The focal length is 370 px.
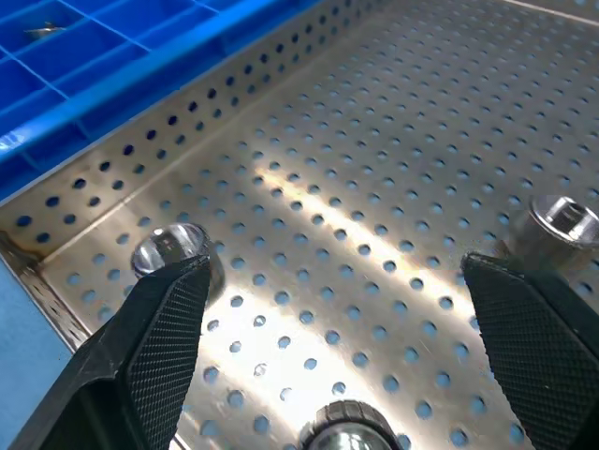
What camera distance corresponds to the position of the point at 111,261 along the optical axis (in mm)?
205

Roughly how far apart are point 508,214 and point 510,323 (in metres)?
0.156

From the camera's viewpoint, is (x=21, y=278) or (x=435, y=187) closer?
(x=21, y=278)

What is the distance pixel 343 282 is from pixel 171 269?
0.400 ft

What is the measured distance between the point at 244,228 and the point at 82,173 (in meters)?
0.092

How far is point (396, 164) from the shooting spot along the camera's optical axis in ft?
0.781

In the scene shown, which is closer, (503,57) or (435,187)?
(435,187)

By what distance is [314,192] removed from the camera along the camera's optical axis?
0.230 meters

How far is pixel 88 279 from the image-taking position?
0.199m

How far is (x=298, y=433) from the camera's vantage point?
156mm

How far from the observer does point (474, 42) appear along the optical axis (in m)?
0.311

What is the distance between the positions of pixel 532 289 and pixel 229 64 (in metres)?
0.221

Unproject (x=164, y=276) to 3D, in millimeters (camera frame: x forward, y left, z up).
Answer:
(81, 28, -11)

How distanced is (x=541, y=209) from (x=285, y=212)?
13.2 centimetres

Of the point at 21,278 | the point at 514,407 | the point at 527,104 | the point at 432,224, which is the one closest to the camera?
the point at 514,407

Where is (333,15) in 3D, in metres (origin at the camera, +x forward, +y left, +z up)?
(0.293, -0.032, 0.167)

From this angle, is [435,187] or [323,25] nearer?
[435,187]

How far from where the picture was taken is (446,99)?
271 mm

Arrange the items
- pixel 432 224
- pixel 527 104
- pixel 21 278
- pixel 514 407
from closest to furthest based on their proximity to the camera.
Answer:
pixel 514 407 → pixel 21 278 → pixel 432 224 → pixel 527 104

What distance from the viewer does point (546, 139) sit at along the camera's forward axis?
0.244 metres

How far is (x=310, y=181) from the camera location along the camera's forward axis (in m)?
0.234

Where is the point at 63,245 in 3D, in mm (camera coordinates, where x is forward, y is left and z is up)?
(211, 132, -11)

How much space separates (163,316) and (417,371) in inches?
5.28
